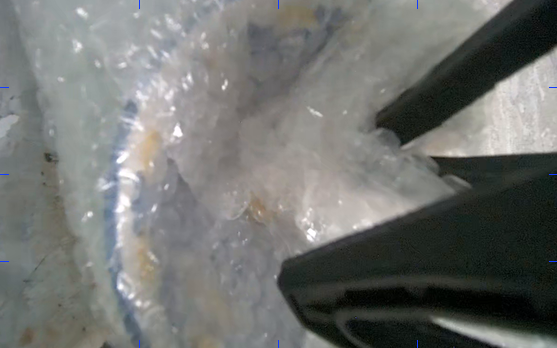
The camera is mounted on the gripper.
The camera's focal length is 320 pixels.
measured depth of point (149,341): 0.08 m
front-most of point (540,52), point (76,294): point (540,52)
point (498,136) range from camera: 0.24 m
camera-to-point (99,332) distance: 0.12 m
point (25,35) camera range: 0.10 m
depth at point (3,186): 0.10 m
